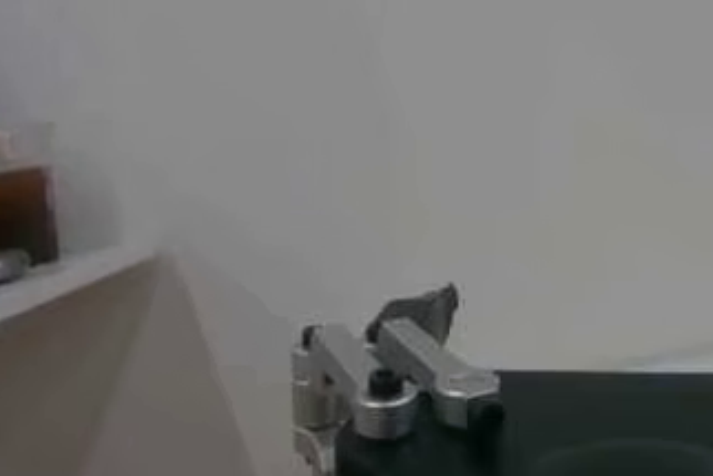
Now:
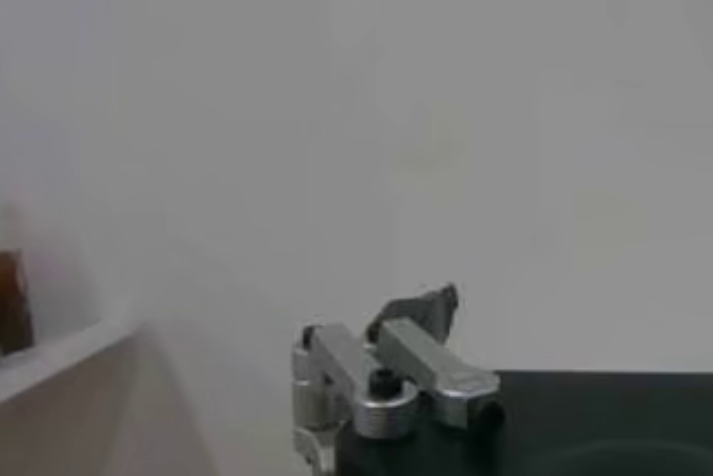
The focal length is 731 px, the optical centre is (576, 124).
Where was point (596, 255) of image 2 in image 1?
[606, 217]
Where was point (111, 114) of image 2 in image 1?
[144, 41]
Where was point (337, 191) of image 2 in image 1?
[359, 134]
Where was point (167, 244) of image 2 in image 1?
[190, 173]
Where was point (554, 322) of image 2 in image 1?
[560, 278]
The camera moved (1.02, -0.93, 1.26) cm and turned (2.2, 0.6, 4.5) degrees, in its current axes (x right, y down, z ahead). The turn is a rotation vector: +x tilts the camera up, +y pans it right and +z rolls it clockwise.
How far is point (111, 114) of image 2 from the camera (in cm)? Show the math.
Match in image 1: (144, 41)
Lens distortion: small
Corrected for the turn = (144, 41) rotated by (-2.2, -0.6, -4.5) degrees = (131, 103)
Shift in x = 131 - 111 = 20 px
Pixels from centre = 131 - 576 = -445 px
Depth = (focal length × move right - pixels from centre × move ahead) / shift = (731 × 1.02 - (-445) × 1.26) / 20 = (745.62 - (-560.7)) / 20 = 1306.32 / 20 = 65.3 cm
